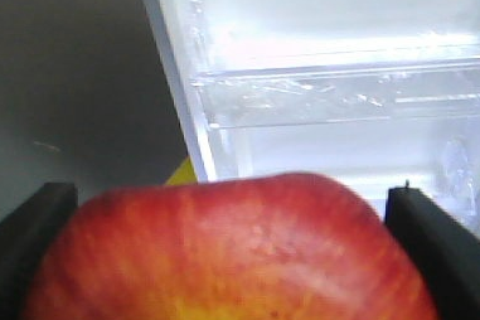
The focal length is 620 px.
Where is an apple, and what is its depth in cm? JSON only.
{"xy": [270, 286], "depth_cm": 8.8}
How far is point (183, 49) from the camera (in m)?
0.520
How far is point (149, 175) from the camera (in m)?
1.295
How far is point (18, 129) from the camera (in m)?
1.403
